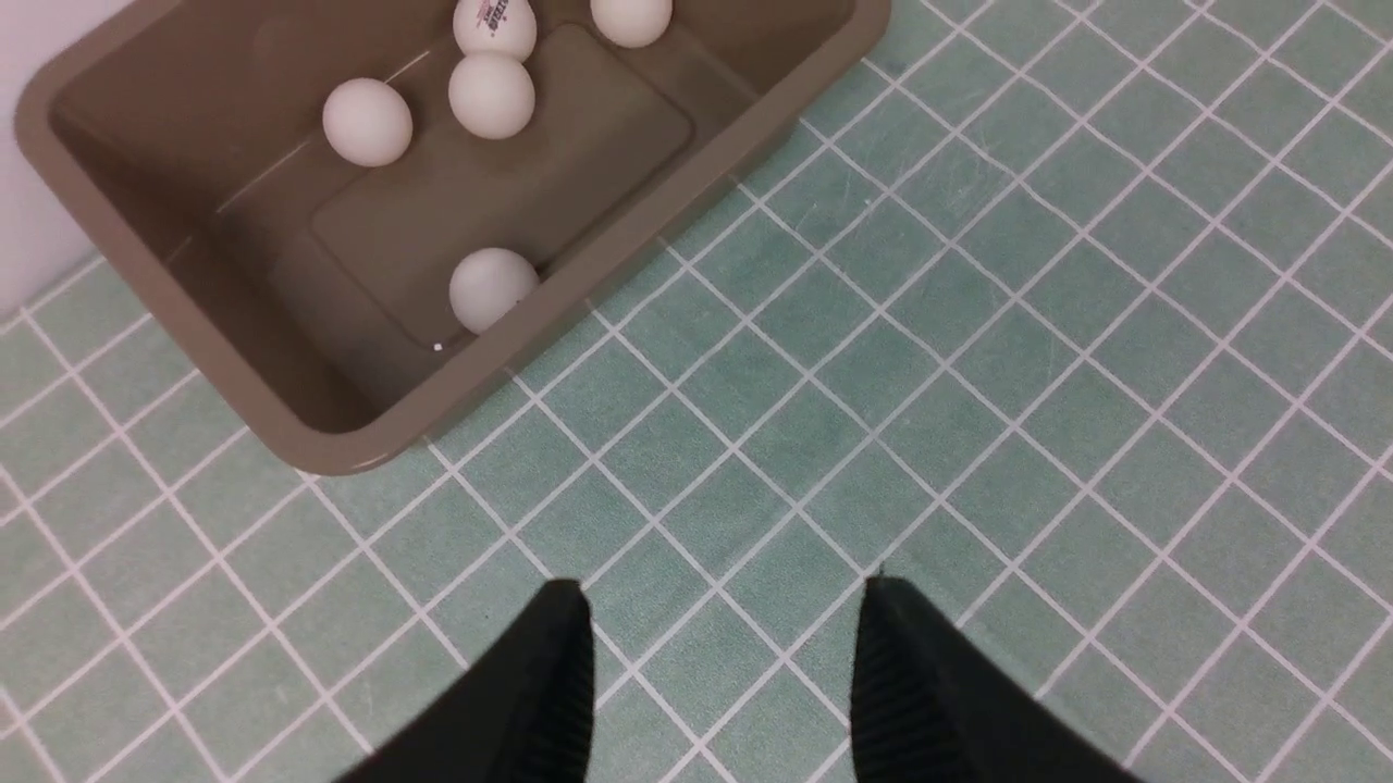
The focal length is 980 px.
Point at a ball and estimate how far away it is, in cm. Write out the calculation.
Position in the image: (365, 107)
Edges: (327, 136), (409, 109)
Size in pixels = √((409 − 327)² + (136 − 109)²) = 86 px
Actual size ≈ 3.8 cm
Depth = focal length × actual size / size in pixels = 980 × 3.8 / 86 = 43.3 cm
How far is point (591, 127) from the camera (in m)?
0.477
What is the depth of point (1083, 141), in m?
0.476
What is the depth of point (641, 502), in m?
0.419
